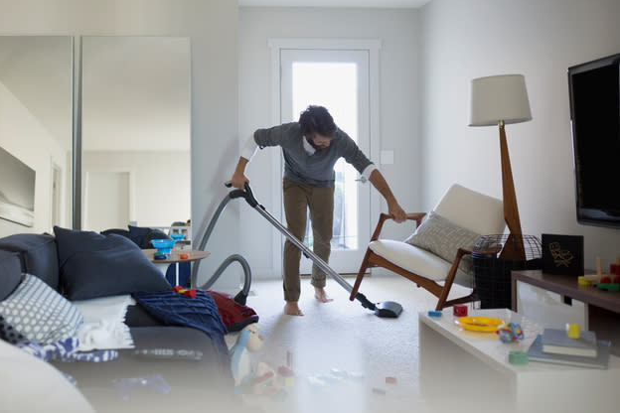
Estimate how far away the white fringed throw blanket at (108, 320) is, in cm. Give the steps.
Edges: (74, 303), (135, 303)
True size ≈ 20.4 cm
Size in the image = 135 − 74 = 61 px
Focal length ≈ 580 px
Distance from the camera = focal length × true size / size in the image = 580 × 20.4 / 61 = 194.0 cm
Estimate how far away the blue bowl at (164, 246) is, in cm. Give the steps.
Edges: (152, 244), (174, 243)
True size ≈ 13.1 cm
Size in the image = √((174 − 152)² + (244 − 243)²) = 22 px
Distance from the camera = focal length × true size / size in the image = 580 × 13.1 / 22 = 345.4 cm
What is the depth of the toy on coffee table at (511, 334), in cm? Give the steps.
Edges: (496, 332), (523, 332)
True size ≈ 8.8 cm
Size in the image = 523 − 496 = 27 px
Distance from the camera = focal length × true size / size in the image = 580 × 8.8 / 27 = 189.0 cm
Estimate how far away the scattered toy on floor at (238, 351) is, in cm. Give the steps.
Edges: (256, 323), (236, 385)
True size ≈ 23.9 cm
Size in the image = √((256 − 236)² + (385 − 323)²) = 65 px
Distance from the camera = focal length × true size / size in the image = 580 × 23.9 / 65 = 213.3 cm
